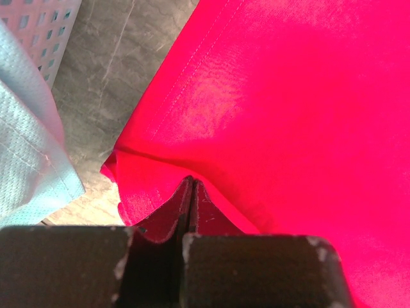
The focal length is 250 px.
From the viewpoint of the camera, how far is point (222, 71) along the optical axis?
154 millimetres

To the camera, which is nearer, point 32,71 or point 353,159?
point 32,71

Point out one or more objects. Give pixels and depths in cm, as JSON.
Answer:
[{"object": "teal cloth", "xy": [25, 146], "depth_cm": 8.7}, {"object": "red t-shirt", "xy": [268, 96], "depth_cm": 15.6}]

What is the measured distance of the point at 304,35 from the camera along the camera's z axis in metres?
0.137

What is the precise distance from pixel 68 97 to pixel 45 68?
3.8 cm

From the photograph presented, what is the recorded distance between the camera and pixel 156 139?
17.6 centimetres

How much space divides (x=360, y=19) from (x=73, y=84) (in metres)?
0.181

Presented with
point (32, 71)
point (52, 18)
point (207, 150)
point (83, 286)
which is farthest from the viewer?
point (207, 150)

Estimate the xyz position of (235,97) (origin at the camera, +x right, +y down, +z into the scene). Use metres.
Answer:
(0.019, -0.037, 0.159)

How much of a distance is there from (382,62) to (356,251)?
0.133 meters

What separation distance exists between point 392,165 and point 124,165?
178 mm

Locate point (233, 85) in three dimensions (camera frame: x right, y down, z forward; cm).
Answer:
(1.9, -4.4, 15.6)

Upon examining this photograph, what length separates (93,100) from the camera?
0.178 m

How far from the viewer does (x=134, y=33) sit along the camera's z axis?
6.05 inches

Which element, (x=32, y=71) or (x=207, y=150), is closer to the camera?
(x=32, y=71)

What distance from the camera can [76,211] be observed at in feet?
0.747

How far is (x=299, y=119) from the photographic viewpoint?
0.520 ft

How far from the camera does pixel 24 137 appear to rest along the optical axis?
0.083 m
